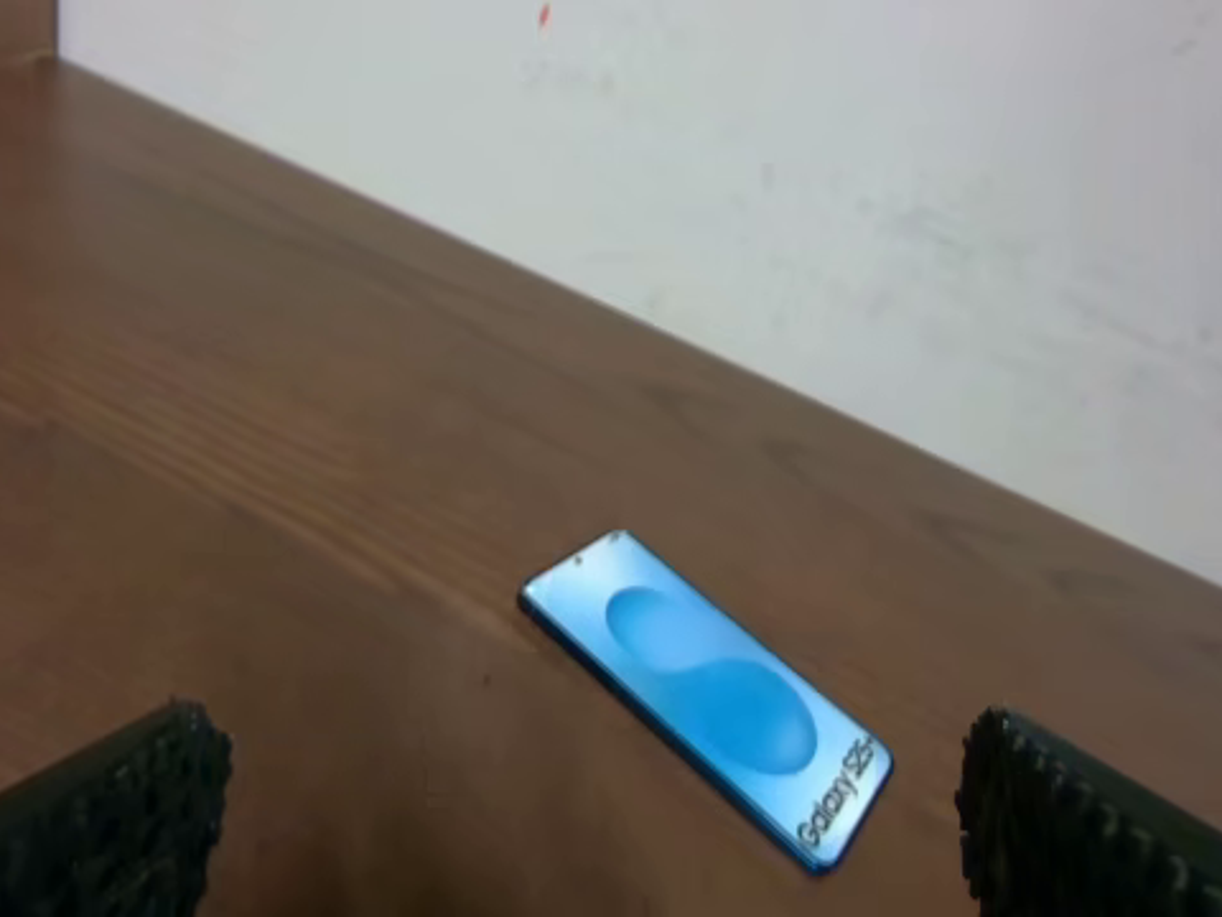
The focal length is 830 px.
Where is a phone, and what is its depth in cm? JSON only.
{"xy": [800, 765], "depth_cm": 31.9}
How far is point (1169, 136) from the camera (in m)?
0.494
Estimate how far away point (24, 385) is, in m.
0.339
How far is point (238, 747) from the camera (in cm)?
25.1
